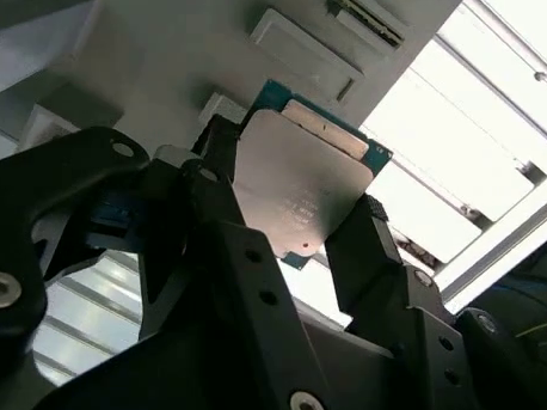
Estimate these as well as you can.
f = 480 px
**Question:** Of the two, the cpu at pixel (299, 188) and point (443, 222), which is closest to the camera?
**Answer:** cpu at pixel (299, 188)

**Question:** Depth to point (266, 270), please. Give it in mm. Roughly is fine. Digits only.
**Answer:** 85

**Question:** How far does point (290, 385) lie from the point of view of this shot in mm? Roughly is fine. Digits only.
**Answer:** 65

**Question:** distance from camera to point (369, 283) in mm? Roughly is fine. Digits only.
**Answer:** 130

**Question:** Which of these is closer to the viewer: point (493, 41) or point (0, 277)?
**Answer:** point (0, 277)

**Question:** Tell me the distance from the viewpoint to point (4, 227). Give it in mm. Roughly is fine. Digits only.
**Answer:** 72

